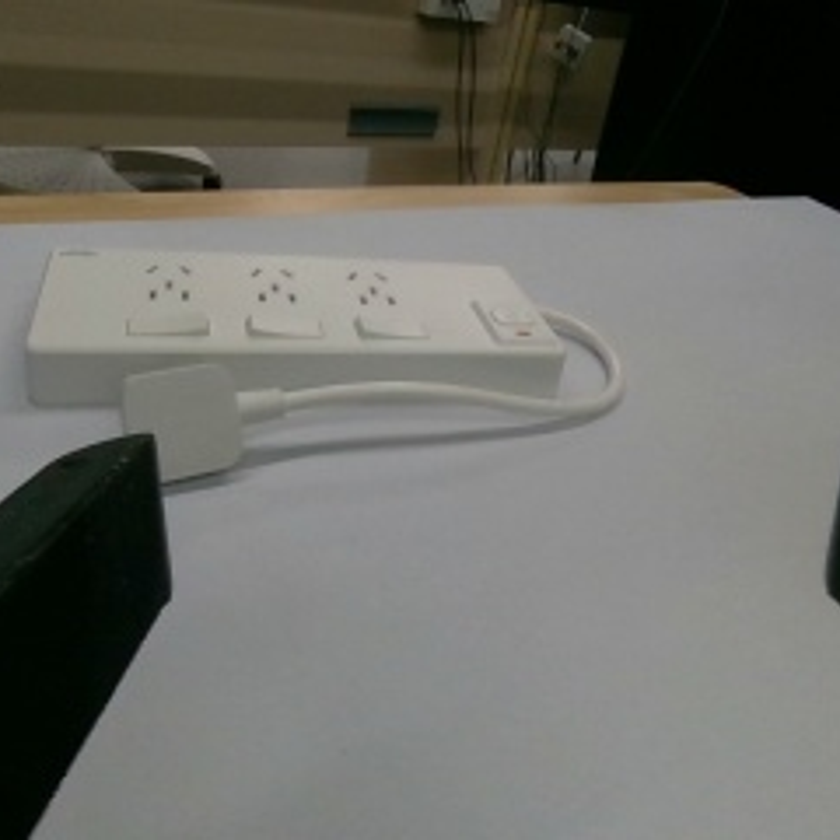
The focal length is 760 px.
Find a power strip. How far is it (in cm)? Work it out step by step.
Pixel: (306, 323)
Opposite edges: (33, 327), (547, 327)
Apparent size = 547 - 33 = 514 px
Physical size ≈ 21.0 cm
Distance from the camera = focal length * physical size / apparent size = 760 * 21.0 / 514 = 31.1 cm
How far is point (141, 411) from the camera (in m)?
0.241
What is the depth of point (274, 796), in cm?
17.7
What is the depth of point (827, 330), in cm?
46.0
